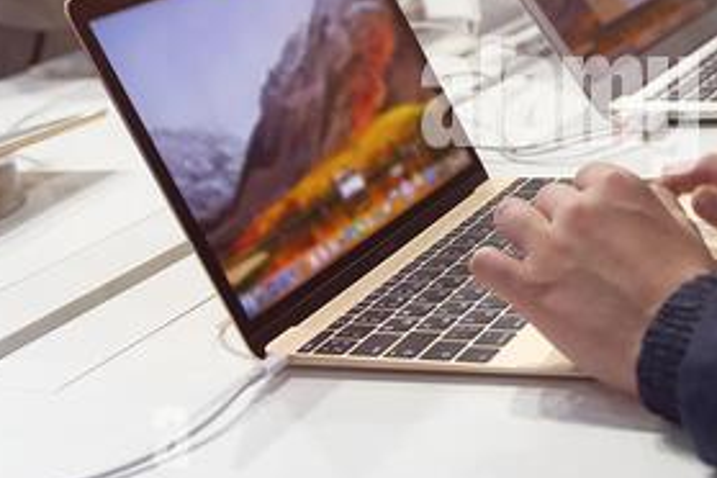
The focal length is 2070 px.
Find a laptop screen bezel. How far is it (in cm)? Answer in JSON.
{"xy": [160, 170], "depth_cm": 113.1}
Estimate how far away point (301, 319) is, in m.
1.18
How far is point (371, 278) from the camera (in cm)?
123.3
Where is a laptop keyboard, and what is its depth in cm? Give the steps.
Location: (433, 304)
Edges: (304, 353), (548, 181)
Apparent span = sqrt((548 - 304)**2 + (353 - 181)**2) = 299 px
True span ~ 16.9 cm
Depth = focal length * true span / apparent span = 2070 * 16.9 / 299 = 117.0 cm
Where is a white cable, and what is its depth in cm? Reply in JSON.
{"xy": [178, 440], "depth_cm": 108.1}
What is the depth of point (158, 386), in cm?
114.9
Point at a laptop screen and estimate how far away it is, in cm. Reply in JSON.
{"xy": [286, 111], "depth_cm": 124.0}
